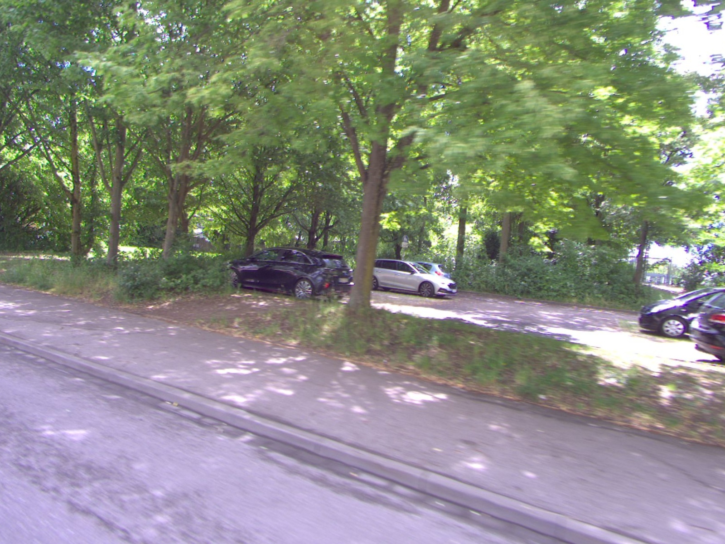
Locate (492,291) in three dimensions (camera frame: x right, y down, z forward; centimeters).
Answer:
(741, 110, 2563)

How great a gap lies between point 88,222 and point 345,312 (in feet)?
34.9

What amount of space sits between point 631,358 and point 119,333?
8.76 m

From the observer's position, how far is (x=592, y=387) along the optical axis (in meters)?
6.28

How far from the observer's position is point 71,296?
10.8 meters

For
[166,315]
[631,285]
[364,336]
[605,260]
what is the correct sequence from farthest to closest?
1. [605,260]
2. [631,285]
3. [166,315]
4. [364,336]

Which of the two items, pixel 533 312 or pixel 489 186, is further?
pixel 533 312

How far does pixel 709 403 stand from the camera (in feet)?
19.6

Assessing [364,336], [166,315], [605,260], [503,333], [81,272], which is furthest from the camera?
[605,260]

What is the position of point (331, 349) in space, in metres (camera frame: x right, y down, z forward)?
(-0.52, 1.26, 7.48)

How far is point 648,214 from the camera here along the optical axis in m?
5.92

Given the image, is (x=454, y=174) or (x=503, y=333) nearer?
(x=454, y=174)

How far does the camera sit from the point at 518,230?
33.0 metres

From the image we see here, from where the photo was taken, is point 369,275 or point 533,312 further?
point 533,312

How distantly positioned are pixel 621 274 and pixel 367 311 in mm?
21939

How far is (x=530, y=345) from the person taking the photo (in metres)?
8.00

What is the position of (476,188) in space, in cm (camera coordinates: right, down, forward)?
(112, -79, 445)

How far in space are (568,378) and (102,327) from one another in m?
7.70

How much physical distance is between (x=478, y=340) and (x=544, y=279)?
62.4 ft

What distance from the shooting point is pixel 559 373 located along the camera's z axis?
669cm

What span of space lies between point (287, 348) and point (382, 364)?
1.71 m

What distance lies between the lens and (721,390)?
6.39 m

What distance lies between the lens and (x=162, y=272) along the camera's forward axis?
35.7ft
